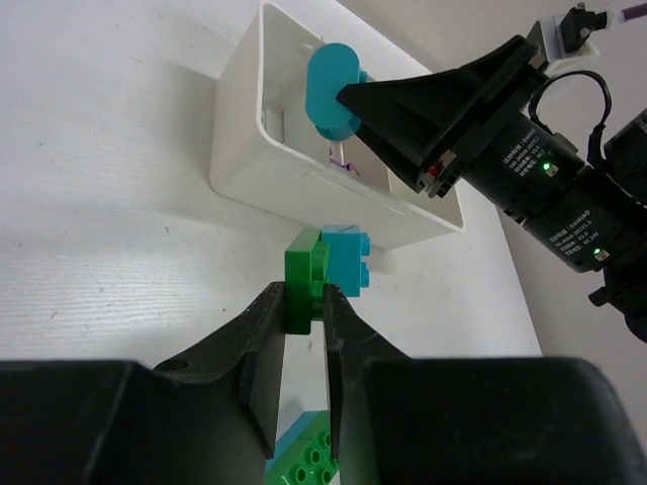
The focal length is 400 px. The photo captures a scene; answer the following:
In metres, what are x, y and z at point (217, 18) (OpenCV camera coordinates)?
(-0.111, -0.235, 0.401)

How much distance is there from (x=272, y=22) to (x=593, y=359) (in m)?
0.742

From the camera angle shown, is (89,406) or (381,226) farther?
(381,226)

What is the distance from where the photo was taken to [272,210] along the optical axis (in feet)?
1.172

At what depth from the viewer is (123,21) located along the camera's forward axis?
1.051ft

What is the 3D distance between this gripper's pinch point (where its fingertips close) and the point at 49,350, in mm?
166

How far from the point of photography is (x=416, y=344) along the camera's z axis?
1.484 ft

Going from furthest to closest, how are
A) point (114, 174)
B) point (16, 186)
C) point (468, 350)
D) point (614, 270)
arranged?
point (468, 350), point (114, 174), point (614, 270), point (16, 186)

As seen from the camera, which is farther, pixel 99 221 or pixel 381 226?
pixel 381 226

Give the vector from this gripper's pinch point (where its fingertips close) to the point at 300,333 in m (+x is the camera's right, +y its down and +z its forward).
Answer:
(-0.003, 0.015, -0.004)

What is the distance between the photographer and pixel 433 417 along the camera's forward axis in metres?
0.031

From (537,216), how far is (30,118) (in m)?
0.332

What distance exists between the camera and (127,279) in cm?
25.7

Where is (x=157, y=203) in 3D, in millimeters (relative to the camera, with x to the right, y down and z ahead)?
(-124, -33, 289)

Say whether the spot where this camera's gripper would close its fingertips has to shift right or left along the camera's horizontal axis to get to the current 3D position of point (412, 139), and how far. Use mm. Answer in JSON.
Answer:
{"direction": "right", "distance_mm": 63}

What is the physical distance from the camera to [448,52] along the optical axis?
77.9cm

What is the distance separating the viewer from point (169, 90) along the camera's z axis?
330 millimetres

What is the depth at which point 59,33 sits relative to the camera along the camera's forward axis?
0.279 m

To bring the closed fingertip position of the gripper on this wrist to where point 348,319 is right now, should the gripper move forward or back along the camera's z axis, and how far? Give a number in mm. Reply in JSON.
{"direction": "back", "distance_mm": 46}

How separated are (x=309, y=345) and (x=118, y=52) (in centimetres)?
28.4

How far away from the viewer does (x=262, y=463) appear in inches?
3.15

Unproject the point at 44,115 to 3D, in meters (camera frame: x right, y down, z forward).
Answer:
(-0.182, -0.086, 0.254)

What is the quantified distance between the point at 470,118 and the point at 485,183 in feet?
0.146

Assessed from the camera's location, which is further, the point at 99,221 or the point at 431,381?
the point at 99,221

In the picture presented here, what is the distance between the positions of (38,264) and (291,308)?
173 mm

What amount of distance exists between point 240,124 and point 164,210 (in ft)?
0.277

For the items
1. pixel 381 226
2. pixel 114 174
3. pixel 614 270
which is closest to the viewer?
pixel 614 270
